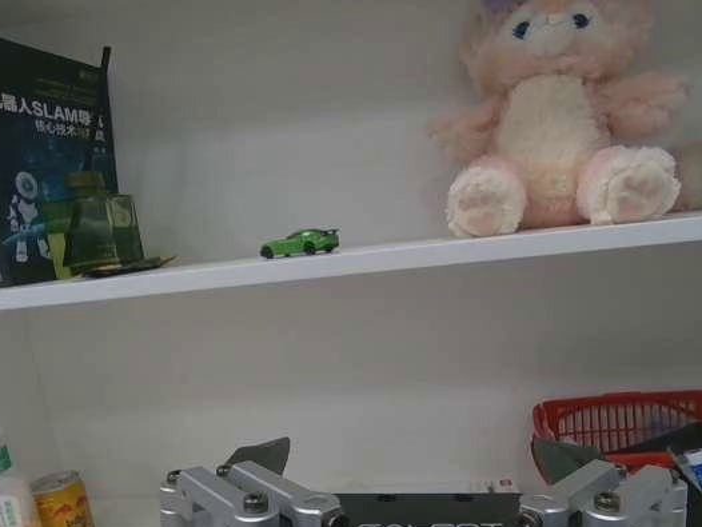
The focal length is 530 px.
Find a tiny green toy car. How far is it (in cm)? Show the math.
Location: (300, 243)
Edge pixels: (262, 246), (338, 239)
Size in pixels = √((338 − 262)² + (246 − 239)²) = 76 px
True size ≈ 7.7 cm
Distance from the camera = focal length × true size / size in pixels = 530 × 7.7 / 76 = 53.7 cm
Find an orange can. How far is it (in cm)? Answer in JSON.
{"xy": [66, 510], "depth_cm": 65.4}
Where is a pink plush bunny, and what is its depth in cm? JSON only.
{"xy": [565, 120], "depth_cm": 50.9}
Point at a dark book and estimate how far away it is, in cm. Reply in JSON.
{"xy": [31, 152], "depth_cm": 58.1}
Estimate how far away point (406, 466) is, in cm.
74.4
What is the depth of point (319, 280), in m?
0.705
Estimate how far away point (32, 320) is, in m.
0.764
